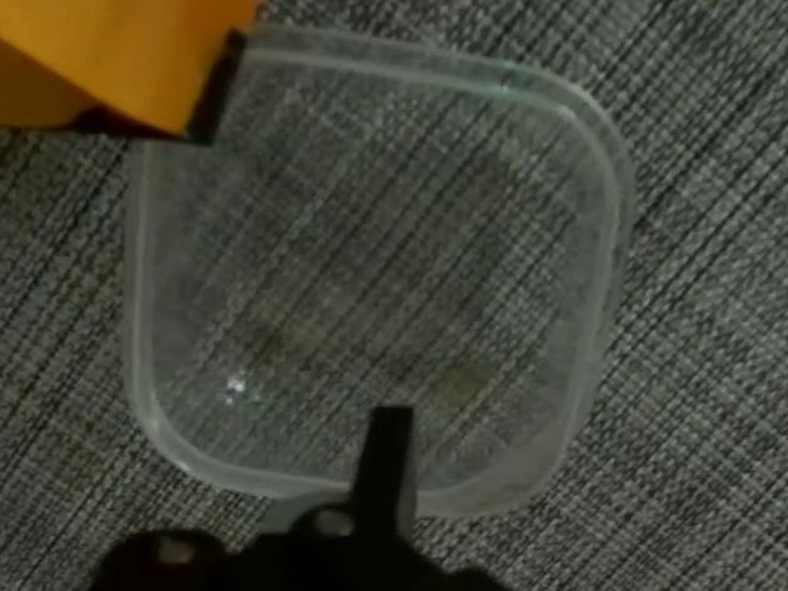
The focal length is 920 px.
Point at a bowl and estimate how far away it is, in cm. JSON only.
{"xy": [375, 234], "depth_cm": 19.6}
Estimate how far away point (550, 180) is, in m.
0.192
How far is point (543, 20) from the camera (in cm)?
18.1
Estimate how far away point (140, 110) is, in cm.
13.9
